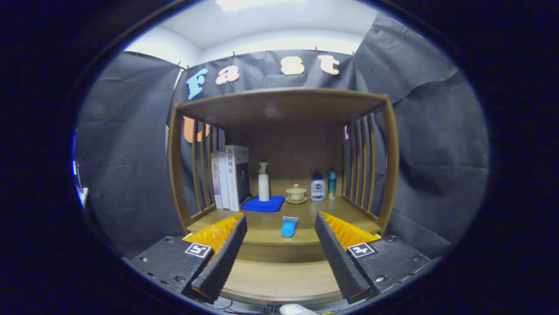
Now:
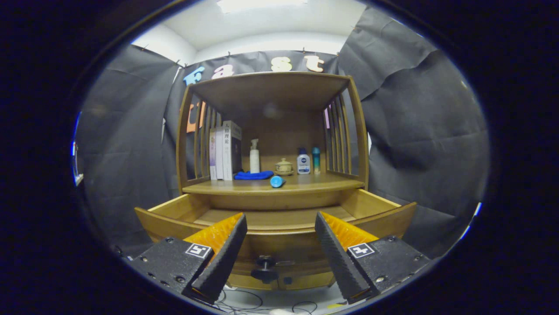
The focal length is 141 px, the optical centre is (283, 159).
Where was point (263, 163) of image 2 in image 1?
[273, 188]
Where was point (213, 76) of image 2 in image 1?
[217, 79]
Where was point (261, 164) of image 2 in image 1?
[271, 189]
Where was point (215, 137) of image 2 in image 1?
[218, 164]
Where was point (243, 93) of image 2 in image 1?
[246, 111]
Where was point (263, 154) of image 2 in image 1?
[273, 178]
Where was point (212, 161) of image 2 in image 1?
[217, 190]
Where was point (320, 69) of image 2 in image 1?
[336, 71]
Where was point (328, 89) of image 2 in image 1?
[355, 108]
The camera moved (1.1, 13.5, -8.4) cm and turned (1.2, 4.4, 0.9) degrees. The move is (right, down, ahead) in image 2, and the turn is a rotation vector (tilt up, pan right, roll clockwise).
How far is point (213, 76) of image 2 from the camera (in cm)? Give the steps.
In image 1: (217, 79)
Lens distortion: too large to triangulate
Depth by eye: about 96.9 cm
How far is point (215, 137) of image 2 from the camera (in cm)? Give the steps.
In image 1: (218, 164)
Lens distortion: too large to triangulate
Depth by eye: about 52.2 cm
